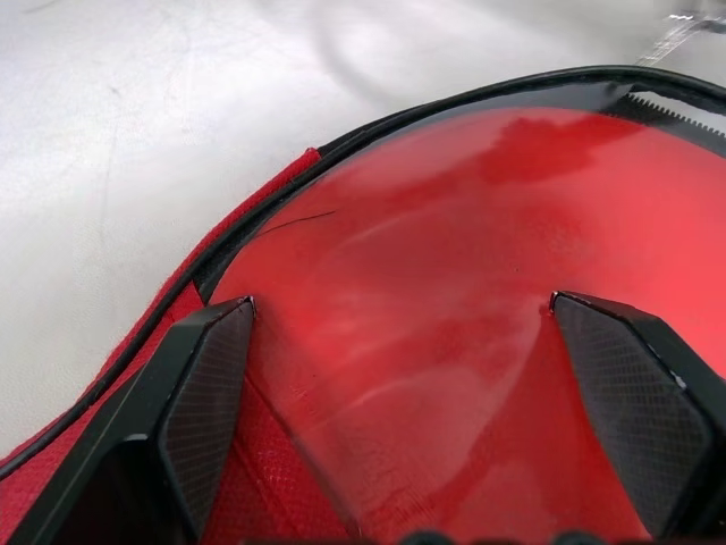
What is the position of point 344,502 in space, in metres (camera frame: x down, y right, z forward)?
(0.044, -0.002, 0.085)

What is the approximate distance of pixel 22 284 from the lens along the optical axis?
124 mm

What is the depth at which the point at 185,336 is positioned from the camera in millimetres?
74

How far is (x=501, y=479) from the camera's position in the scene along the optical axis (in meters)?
0.086

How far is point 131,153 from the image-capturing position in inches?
5.80

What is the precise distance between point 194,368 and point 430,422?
0.160 ft

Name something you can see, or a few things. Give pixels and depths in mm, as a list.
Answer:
- table tennis paddle [477, 284]: 107 mm

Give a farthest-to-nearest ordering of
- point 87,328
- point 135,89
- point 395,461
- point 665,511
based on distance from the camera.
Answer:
point 135,89 → point 87,328 → point 395,461 → point 665,511

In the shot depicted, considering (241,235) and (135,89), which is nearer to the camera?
(241,235)

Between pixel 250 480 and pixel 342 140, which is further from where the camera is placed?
pixel 342 140

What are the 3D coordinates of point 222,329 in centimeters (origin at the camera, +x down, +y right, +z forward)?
(1.1, -2.5, 8.2)

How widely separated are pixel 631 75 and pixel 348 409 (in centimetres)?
13.8

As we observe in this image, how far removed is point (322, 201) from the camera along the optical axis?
11.6 centimetres

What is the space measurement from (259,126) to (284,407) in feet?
0.322

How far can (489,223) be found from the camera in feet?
0.370

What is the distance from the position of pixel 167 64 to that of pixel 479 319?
149 mm

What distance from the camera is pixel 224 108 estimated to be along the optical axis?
0.156m

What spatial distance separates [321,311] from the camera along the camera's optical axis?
0.104 metres
